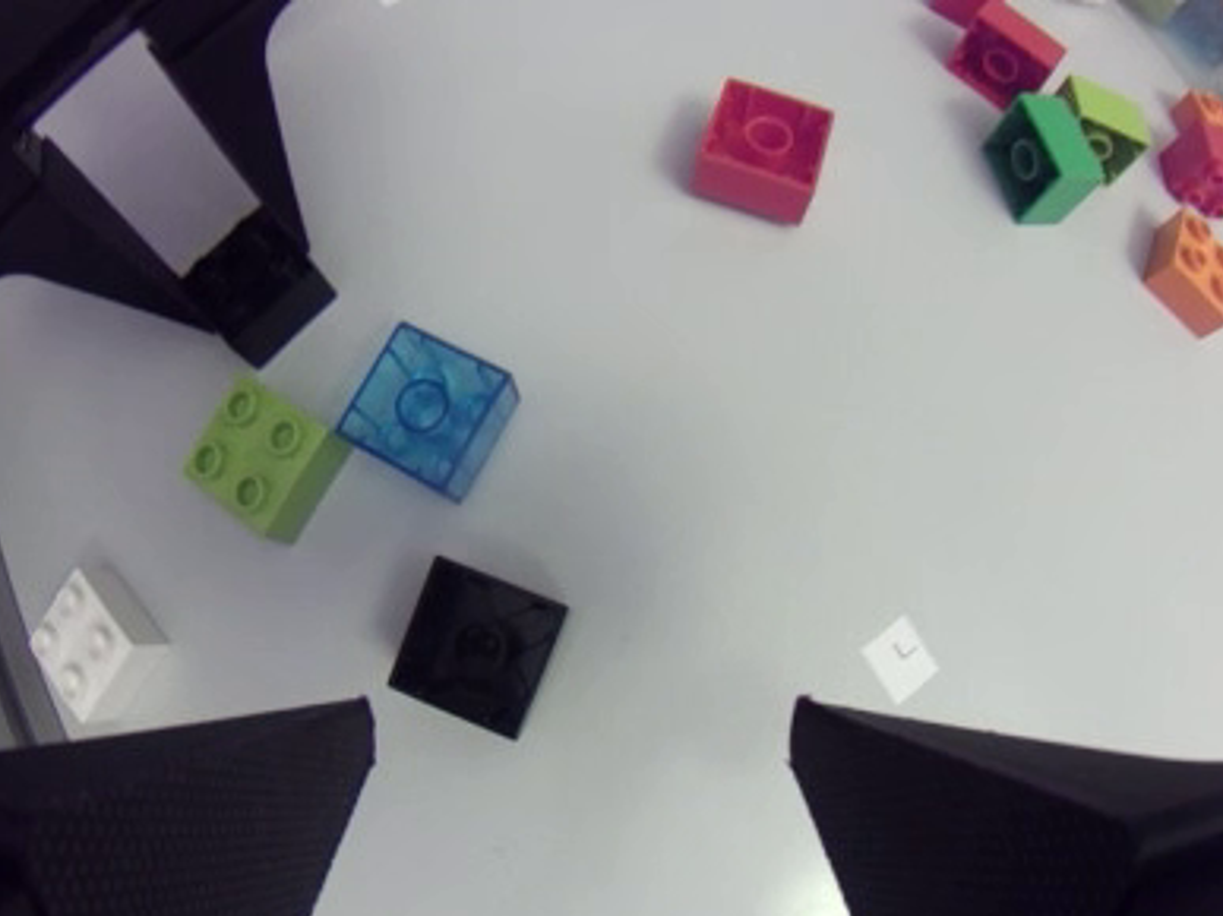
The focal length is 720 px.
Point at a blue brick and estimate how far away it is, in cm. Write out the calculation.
Pixel: (434, 399)
Endpoints: (398, 466), (462, 353)
Size in the image = √((462 − 398)² + (466 − 353)²) = 130 px
Actual size ≈ 3.0 cm
Distance = focal length × actual size / size in the image = 720 × 3.0 / 130 = 16.6 cm
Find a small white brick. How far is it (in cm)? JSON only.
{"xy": [96, 642], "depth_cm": 15.8}
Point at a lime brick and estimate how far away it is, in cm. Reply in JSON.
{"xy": [263, 459], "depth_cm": 16.5}
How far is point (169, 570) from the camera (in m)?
0.18
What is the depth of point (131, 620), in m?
0.17
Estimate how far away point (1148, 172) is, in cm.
18.7
